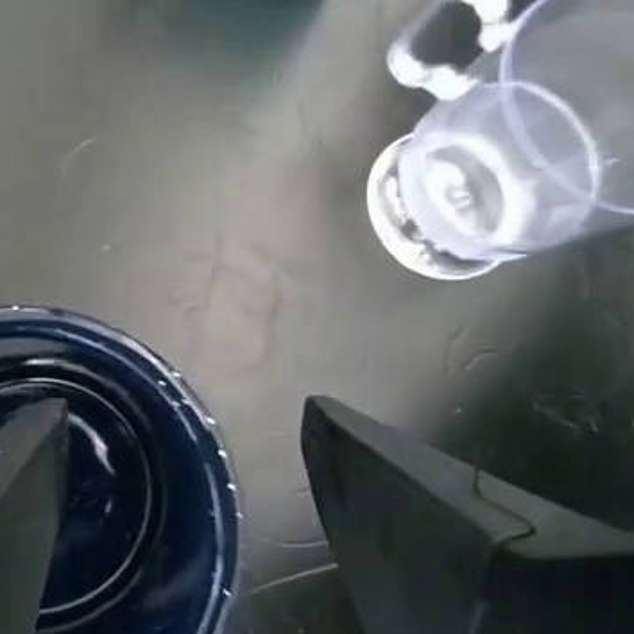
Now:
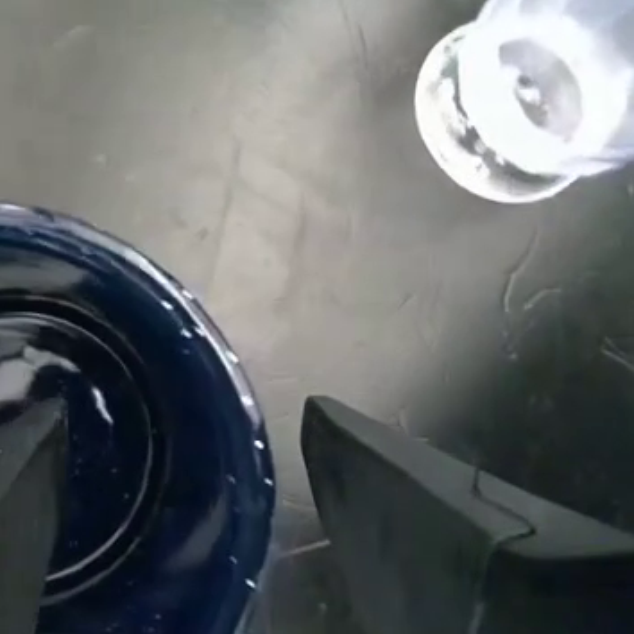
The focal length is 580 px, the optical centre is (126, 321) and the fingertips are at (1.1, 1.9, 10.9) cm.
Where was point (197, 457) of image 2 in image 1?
[186, 501]
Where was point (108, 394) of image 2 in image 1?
[110, 442]
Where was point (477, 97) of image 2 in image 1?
[413, 195]
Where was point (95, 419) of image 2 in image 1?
[99, 465]
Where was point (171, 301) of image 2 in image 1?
[162, 378]
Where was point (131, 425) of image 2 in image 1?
[131, 472]
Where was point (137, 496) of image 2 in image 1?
[138, 534]
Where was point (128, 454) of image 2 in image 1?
[128, 498]
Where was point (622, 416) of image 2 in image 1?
[553, 461]
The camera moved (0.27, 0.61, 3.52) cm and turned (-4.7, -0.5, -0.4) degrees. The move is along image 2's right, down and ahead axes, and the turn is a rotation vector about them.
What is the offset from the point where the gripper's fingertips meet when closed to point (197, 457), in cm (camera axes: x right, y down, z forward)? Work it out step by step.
Match in image 1: (186, 501)
Lens distortion: small
With the camera's turn undone = (186, 501) rotated by (4.7, 0.5, 0.4) degrees = (189, 451)
Disparity in x = 189 - 197 = -8 px, too small to triangulate
Depth by eye ~ 13.4 cm
Right of the camera = (x - centre x) * depth / focal length = (197 - 126) * 13.4 / 580 = 1.6 cm
Down from the camera = (y - centre y) * depth / focal length = (457 - 321) * 13.4 / 580 = 3.1 cm
Offset = (right, down, depth) - fingertips = (1.6, 3.1, 13.4) - (1.1, 1.9, 10.9) = (0.5, 1.2, 2.5) cm
Between the fingers? no
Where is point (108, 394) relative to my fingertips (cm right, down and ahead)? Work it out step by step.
Match in image 1: (110, 442)
Lens distortion: small, but the parallax is too slight for a reliable depth
Depth by eye ~ 16.5 cm
Right of the camera = (x - centre x) * depth / focal length = (108 - 126) * 16.5 / 580 = -0.5 cm
Down from the camera = (y - centre y) * depth / focal length = (394 - 321) * 16.5 / 580 = 2.1 cm
Offset = (right, down, depth) - fingertips = (-0.5, 2.1, 16.5) - (1.1, 1.9, 10.9) = (-1.6, 0.2, 5.6) cm
Between the fingers? no
